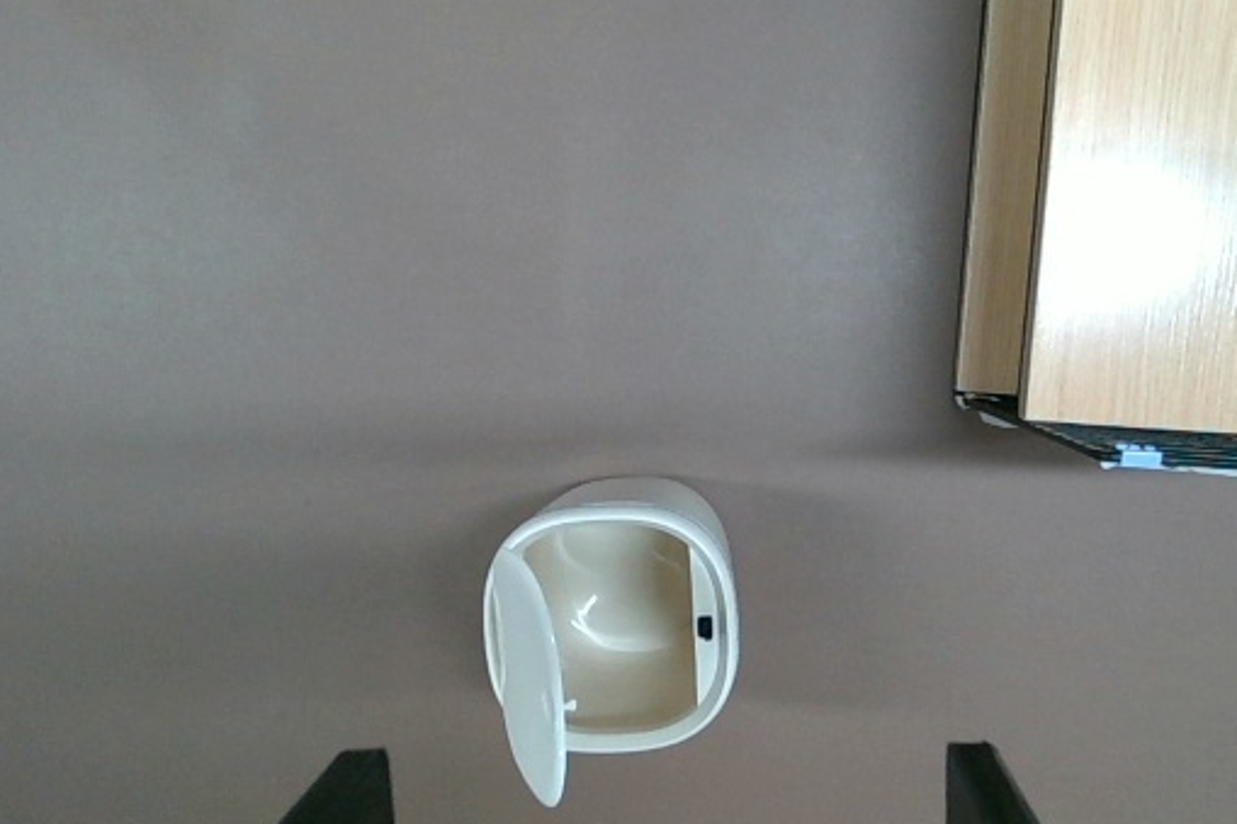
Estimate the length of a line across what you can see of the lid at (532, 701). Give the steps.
True span ≈ 12.3 cm
Endpoints: (517, 556), (543, 802)
Span in pixels = √((543 - 517)² + (802 - 556)²) = 247 px
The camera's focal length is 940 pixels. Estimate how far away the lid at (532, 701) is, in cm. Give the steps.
Depth = focal length · true span / span in pixels = 940 · 12.3 / 247 = 46.8 cm
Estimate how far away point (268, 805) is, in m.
0.644
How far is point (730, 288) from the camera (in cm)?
60.5
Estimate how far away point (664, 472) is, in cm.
61.8
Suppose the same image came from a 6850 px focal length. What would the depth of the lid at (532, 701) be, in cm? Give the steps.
Depth = focal length · true span / span in pixels = 6850 · 12.3 / 247 = 341.1 cm
